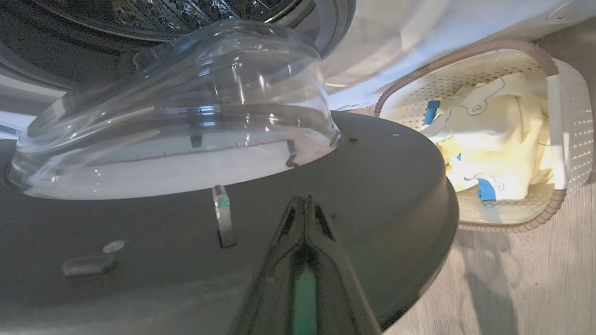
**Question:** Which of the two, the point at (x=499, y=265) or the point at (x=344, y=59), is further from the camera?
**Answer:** the point at (x=499, y=265)

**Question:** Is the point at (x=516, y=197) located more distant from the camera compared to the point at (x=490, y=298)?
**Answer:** nope

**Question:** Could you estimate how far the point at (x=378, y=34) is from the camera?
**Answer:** around 275 mm

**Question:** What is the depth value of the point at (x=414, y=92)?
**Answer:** around 432 mm

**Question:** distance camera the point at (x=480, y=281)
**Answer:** around 447 mm

